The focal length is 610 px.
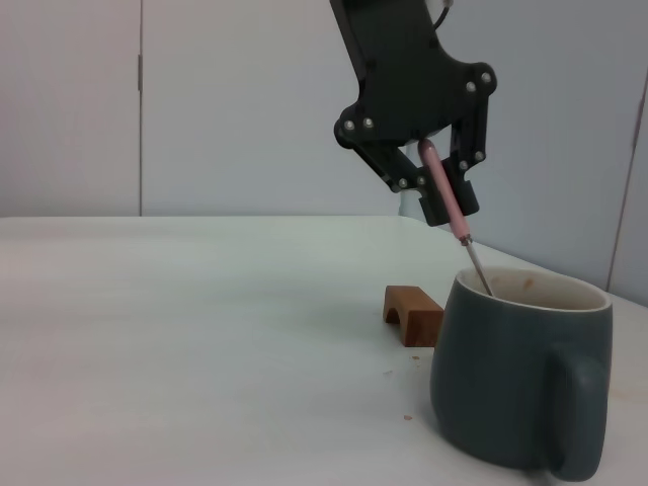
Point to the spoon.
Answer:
(448, 200)

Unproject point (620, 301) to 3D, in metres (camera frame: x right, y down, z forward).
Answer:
(0.297, 0.058, 0.636)

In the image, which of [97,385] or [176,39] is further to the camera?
[176,39]

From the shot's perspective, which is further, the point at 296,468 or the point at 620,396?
the point at 620,396

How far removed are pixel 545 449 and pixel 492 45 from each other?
62.6 cm

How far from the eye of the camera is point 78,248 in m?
0.645

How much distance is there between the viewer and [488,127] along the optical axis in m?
0.811

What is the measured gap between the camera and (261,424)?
336mm

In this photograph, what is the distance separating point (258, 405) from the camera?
0.356 m

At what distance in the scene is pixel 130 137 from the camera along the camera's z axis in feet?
2.650

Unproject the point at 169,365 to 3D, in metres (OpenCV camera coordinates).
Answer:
(-0.104, 0.078, 0.397)

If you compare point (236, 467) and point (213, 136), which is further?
point (213, 136)

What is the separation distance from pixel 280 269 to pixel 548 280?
333 millimetres

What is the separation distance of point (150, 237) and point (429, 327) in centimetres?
39.2

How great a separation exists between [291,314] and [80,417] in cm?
20.7

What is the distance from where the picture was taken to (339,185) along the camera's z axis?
0.941 meters

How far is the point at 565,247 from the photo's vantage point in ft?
2.339

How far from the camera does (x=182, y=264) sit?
620 millimetres
